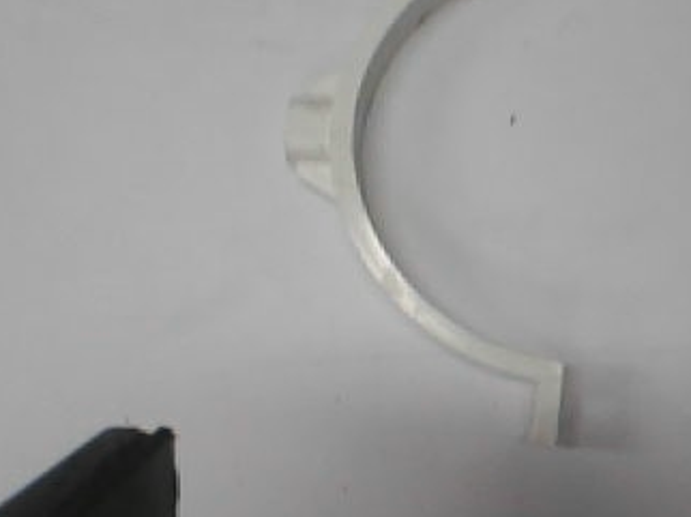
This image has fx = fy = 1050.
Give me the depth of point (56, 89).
I'd say 29 centimetres.

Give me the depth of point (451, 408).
I'd say 27 centimetres.

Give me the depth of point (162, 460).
I'd say 11 centimetres.

